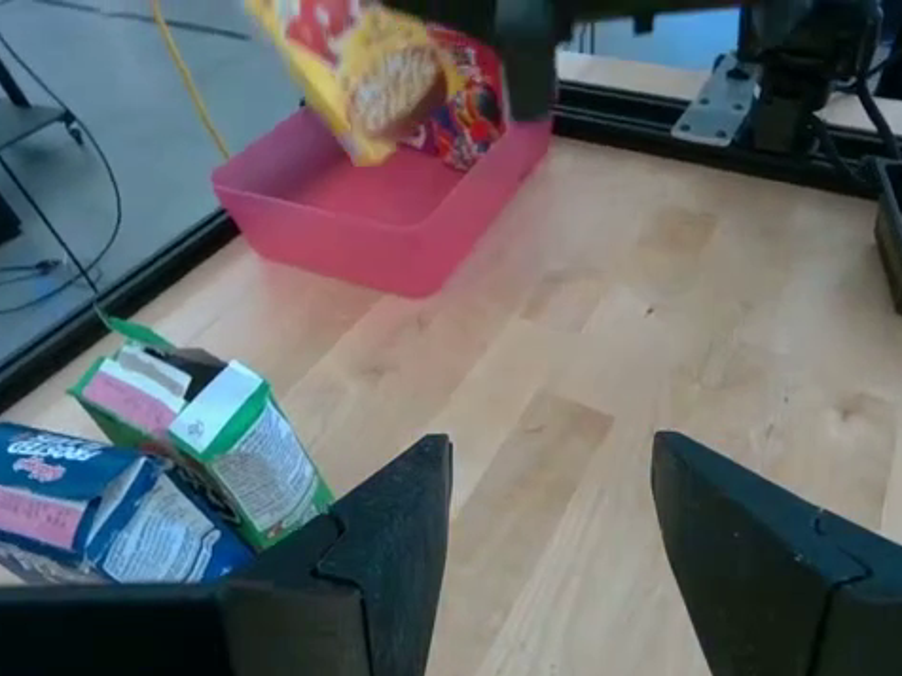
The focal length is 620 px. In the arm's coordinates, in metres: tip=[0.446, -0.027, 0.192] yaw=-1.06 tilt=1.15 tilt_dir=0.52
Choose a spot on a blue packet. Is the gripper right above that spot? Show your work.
Blue packet: pixel (61, 497)
Spot straight below the gripper: below the image
Offset right in the image ≈ -0.154 m
Offset up in the image ≈ 0.043 m
Image right, in the arm's axes = (cos(yaw), sin(yaw)) = (cos(-1.06), sin(-1.06)) = (0.489, -0.872)
Image up, in the arm's axes = (-sin(yaw), cos(yaw)) = (0.872, 0.489)
Move = offset right · image right + offset up · image up = -0.154 · (0.489, -0.872) + 0.043 · (0.872, 0.489) = (-0.038, 0.155) m
New position = tip + move = (0.446, -0.027) + (-0.038, 0.155) = (0.408, 0.128) m
Length of the move = √((-0.038)² + 0.155²) = 0.160 m
Lined up (within 0.02 m)? 0.160 ≥ 0.02, so no
